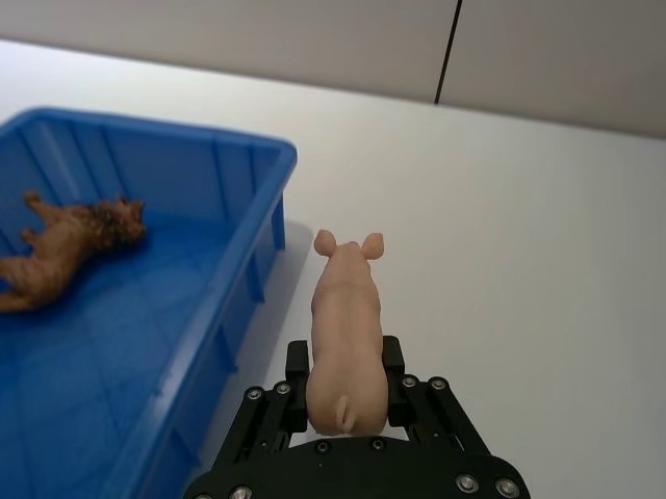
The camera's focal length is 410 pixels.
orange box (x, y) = not in frame
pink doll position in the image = (346, 331)
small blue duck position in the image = no small blue duck visible
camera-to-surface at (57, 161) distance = 27.4 cm
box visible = 1
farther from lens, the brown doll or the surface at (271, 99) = the surface at (271, 99)
